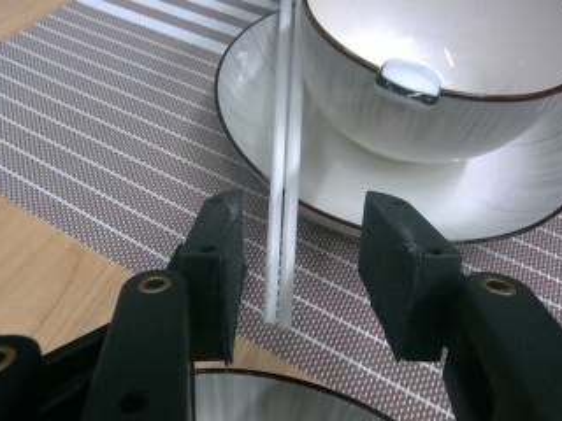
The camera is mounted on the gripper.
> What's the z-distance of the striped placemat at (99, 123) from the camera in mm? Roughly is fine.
about 209 mm
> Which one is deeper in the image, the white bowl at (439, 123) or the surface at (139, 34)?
the surface at (139, 34)
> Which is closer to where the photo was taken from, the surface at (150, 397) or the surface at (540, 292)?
the surface at (150, 397)
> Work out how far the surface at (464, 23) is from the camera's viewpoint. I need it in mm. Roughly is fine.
about 190 mm
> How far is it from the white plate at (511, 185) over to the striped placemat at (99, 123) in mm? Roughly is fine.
about 216 mm
